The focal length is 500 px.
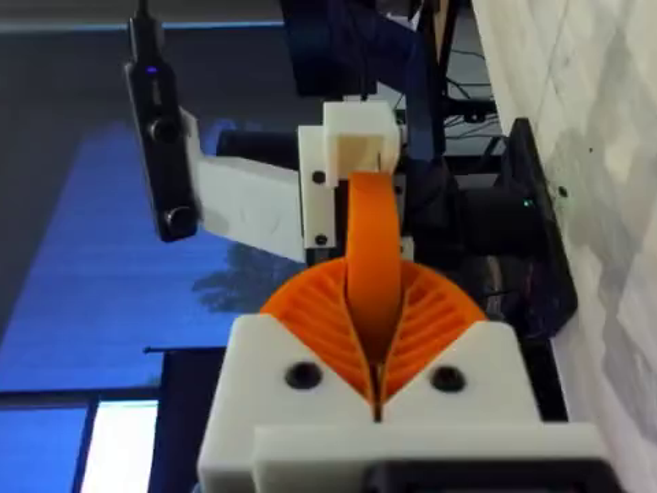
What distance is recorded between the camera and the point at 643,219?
0.273 metres

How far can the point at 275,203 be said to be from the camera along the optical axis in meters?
0.321

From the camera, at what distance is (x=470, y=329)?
127mm

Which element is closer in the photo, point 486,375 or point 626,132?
point 486,375

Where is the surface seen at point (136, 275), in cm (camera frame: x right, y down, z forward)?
(-90.1, 13.8, 243.0)

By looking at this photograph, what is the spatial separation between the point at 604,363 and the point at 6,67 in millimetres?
3511

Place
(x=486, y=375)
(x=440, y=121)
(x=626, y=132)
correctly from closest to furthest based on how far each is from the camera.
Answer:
(x=486, y=375) → (x=626, y=132) → (x=440, y=121)

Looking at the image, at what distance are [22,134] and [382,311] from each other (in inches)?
124.95

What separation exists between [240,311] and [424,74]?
1665 mm

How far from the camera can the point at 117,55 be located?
297.7 centimetres

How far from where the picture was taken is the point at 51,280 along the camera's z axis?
2.450 m

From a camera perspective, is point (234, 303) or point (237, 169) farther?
point (234, 303)

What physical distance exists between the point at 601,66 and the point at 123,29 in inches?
129.49

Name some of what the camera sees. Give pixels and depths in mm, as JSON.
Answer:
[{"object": "holder", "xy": [357, 137], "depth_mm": 230}]

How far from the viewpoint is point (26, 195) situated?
263.8cm

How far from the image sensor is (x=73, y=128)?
2.786 meters

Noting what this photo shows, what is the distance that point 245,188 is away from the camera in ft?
1.081

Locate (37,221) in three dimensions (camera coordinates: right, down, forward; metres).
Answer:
(-1.429, -0.126, 2.574)
